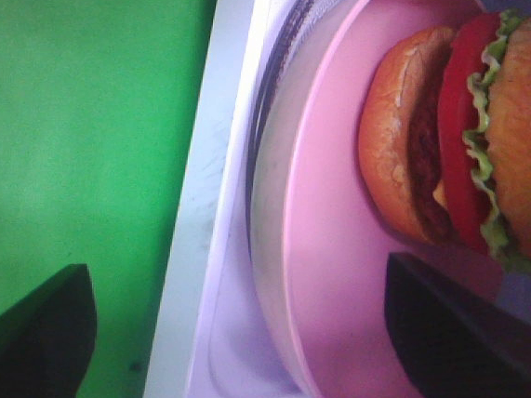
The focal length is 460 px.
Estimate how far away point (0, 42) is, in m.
0.163
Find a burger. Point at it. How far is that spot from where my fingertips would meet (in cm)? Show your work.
Where the fingertips would meet: at (234, 291), depth ≈ 12.0 cm
Burger: at (444, 133), depth ≈ 17.4 cm
Forward = object depth - fingertip depth = 17.4 - 12.0 = 5.4 cm
Right of the fingertips ≈ 7.8 cm
Down from the fingertips ≈ -4.5 cm
Total distance = √(forward² + right² + down²) = √(5.4² + 7.8² + (-4.5)²) = 10.5 cm
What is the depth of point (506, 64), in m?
0.160
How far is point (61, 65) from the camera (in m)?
0.177
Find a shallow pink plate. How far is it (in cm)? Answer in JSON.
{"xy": [323, 245], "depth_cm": 20.9}
